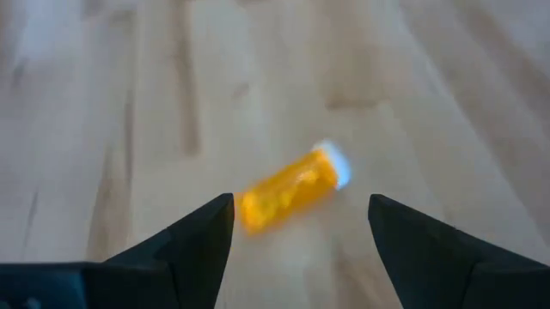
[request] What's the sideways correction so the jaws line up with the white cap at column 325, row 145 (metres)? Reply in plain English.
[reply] Just about 0.020 m to the right.
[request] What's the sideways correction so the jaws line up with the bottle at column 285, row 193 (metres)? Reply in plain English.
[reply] Just about 0.006 m to the left.
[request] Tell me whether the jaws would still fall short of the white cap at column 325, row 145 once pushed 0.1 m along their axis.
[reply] no
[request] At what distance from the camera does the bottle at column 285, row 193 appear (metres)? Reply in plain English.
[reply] Its depth is about 0.147 m.
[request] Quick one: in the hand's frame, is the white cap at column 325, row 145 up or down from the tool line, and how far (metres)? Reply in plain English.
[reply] You need 0.002 m up.
